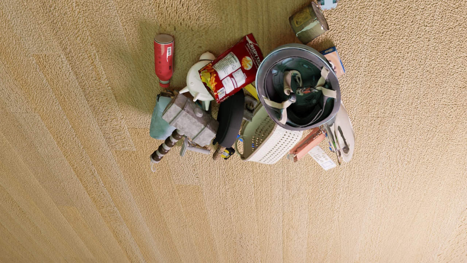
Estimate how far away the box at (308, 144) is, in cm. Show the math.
Edge pixels: (290, 160), (321, 130)
Physical span ≈ 15.0 cm
Apparent span = sqrt((321 - 290)^2 + (160 - 130)^2) = 43 px
Focal length ≈ 330 px
Distance from the camera = focal length * physical span / apparent span = 330 * 15.0 / 43 = 115.1 cm
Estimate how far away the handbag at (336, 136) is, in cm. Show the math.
Edge pixels: (341, 102), (338, 162)
Physical span ≈ 19.8 cm
Apparent span = sqrt((341 - 338)^2 + (162 - 102)^2) = 60 px
Distance from the camera = focal length * physical span / apparent span = 330 * 19.8 / 60 = 108.9 cm
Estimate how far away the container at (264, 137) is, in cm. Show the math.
Edge pixels: (270, 117), (241, 159)
Physical span ≈ 17.5 cm
Apparent span = sqrt((270 - 241)^2 + (159 - 117)^2) = 51 px
Distance from the camera = focal length * physical span / apparent span = 330 * 17.5 / 51 = 113.2 cm
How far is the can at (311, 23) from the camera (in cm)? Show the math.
Edge pixels: (294, 32), (322, 14)
Physical span ≈ 9.4 cm
Apparent span = sqrt((322 - 294)^2 + (32 - 14)^2) = 33 px
Distance from the camera = focal length * physical span / apparent span = 330 * 9.4 / 33 = 94.0 cm
